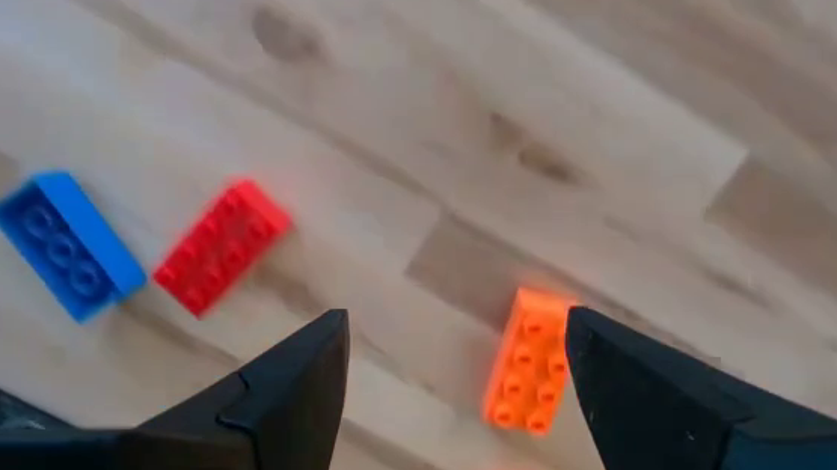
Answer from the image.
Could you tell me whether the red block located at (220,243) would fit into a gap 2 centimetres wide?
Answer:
nope
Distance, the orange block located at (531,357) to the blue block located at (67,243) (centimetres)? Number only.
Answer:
22.3
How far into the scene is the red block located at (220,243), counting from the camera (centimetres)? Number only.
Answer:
22.3
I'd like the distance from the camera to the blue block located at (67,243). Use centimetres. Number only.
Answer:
22.7
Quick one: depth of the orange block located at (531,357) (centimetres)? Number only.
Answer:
22.4
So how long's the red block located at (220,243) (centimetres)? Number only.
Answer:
6.5
